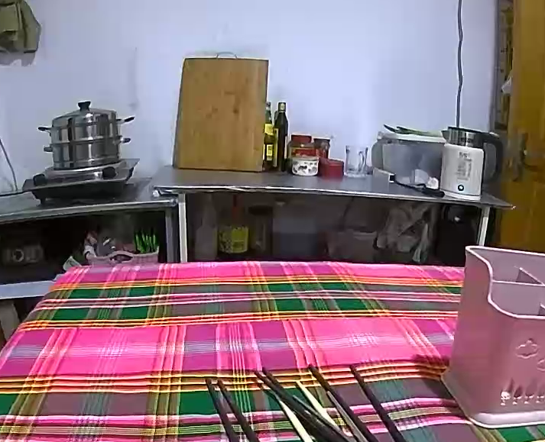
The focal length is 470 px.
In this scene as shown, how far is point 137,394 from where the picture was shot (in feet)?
1.29

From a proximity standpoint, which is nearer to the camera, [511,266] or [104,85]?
[511,266]

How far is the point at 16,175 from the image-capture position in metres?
1.72

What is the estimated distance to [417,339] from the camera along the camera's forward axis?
0.52 m

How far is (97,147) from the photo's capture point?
1.45 meters

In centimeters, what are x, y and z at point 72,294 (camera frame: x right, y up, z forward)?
(-28.4, -9.3, 62.4)

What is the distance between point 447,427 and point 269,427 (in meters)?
0.16

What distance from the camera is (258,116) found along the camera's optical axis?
1739 mm

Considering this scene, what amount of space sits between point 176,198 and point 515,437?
3.840 feet

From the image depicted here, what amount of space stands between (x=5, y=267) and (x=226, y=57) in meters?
1.11

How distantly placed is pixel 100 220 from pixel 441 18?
1578 mm

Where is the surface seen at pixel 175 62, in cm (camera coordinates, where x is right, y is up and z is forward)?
(-35.7, 63.6, 173.4)

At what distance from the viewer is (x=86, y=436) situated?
0.33 meters

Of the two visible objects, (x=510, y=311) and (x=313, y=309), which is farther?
(x=313, y=309)

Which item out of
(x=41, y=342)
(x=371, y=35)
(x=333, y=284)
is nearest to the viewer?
(x=41, y=342)

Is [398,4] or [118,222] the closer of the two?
[118,222]

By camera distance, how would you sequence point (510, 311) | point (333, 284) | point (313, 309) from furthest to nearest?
1. point (333, 284)
2. point (313, 309)
3. point (510, 311)

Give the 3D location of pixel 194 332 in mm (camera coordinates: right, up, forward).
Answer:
(-88, -125, 516)

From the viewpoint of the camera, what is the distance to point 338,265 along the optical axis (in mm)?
785

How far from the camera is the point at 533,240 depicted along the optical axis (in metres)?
1.67

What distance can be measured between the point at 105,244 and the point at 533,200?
1537 mm

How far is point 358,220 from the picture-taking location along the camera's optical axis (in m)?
1.83

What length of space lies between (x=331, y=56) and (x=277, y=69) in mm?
222
